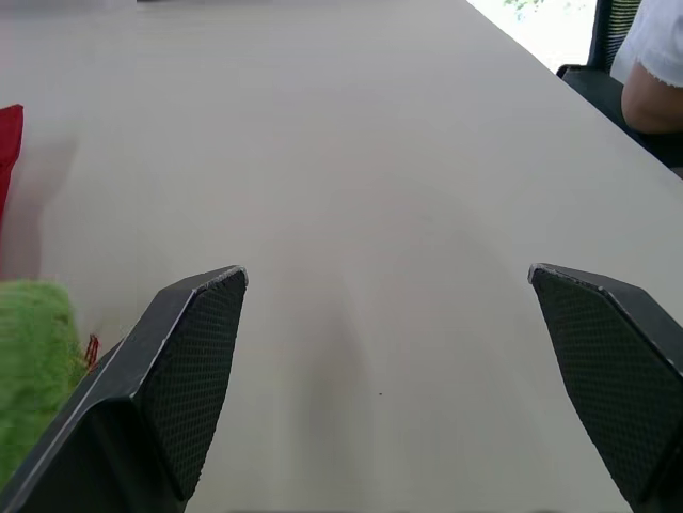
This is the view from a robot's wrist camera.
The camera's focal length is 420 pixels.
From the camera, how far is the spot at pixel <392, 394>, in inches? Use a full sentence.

The distance between the lens and the spot at pixel <392, 394> is 5.5 inches.

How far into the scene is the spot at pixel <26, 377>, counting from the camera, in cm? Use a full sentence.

The distance between the lens and the spot at pixel <26, 377> is 10.6 centimetres.

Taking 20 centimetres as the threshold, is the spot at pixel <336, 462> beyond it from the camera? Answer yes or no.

no

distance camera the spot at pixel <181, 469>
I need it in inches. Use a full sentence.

From where the picture was taken, the spot at pixel <181, 469> is about 2.5 inches away.

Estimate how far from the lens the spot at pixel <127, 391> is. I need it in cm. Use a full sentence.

Seen from the camera, the spot at pixel <127, 391> lies at a depth of 5.5 centimetres.

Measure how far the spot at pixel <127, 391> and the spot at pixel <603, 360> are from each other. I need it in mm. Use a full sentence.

A straight line from the spot at pixel <127, 391> to the spot at pixel <603, 360> would be 77 millimetres long.

